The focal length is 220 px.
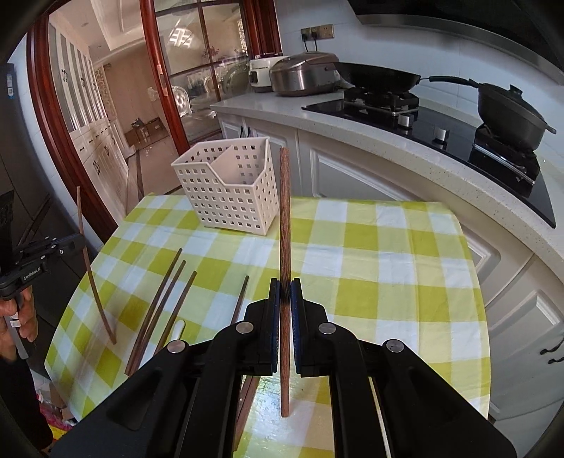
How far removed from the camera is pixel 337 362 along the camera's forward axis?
6.1 cm

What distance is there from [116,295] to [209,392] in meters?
0.412

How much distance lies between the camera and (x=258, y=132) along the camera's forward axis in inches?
34.05

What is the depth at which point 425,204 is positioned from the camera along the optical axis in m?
0.378

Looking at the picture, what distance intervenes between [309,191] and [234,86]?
1.098 metres

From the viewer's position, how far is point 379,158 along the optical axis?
45.0cm

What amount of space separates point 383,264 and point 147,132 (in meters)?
6.058

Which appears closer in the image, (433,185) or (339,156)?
(433,185)

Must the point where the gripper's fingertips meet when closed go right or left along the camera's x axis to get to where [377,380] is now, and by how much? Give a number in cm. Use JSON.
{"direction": "right", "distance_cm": 3.1}

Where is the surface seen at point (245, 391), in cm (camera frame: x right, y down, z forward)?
(-4.3, 18.3, 20.0)

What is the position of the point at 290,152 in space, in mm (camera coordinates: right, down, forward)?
(27, -295, 761)

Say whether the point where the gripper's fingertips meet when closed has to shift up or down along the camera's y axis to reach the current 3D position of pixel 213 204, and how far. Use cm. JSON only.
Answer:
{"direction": "up", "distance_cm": 8.5}

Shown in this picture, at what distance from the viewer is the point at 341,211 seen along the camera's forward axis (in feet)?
1.295

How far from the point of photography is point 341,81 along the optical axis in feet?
2.856

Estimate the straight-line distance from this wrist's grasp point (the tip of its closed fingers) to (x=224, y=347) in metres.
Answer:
0.066

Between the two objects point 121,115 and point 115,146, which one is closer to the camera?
point 115,146

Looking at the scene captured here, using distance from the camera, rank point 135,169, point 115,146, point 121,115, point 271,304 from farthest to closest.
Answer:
point 121,115, point 135,169, point 115,146, point 271,304

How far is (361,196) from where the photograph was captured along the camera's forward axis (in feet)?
1.912

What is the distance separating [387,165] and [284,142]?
0.434m

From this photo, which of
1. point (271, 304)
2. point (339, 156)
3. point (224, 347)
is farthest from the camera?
point (339, 156)

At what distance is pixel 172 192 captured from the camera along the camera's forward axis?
2.047 metres

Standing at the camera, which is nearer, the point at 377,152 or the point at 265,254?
the point at 265,254

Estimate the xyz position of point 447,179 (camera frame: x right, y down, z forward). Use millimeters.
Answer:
(305, -99, 313)

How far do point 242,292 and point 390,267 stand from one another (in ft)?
0.726

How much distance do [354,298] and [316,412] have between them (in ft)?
0.512

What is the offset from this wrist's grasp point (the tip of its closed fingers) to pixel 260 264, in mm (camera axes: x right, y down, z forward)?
(-36, 12, 205)

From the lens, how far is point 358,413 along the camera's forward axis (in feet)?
0.133
